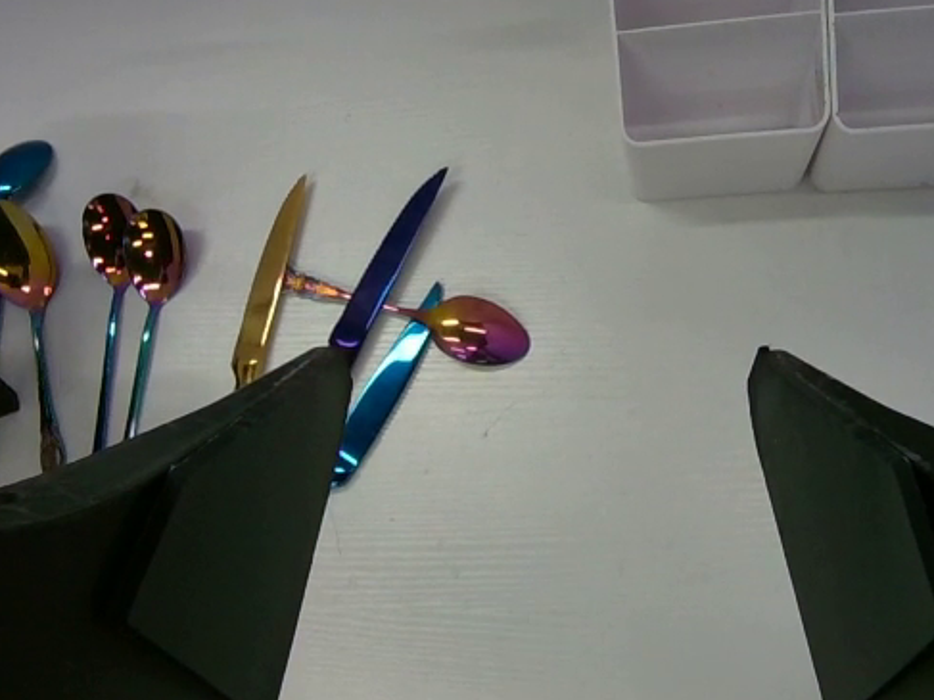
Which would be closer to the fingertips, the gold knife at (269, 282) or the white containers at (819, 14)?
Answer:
the white containers
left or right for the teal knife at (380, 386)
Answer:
left
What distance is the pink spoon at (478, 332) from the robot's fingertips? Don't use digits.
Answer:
twenty-five centimetres
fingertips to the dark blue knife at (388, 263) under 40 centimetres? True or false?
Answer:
true
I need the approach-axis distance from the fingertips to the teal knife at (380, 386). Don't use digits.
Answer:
thirteen centimetres
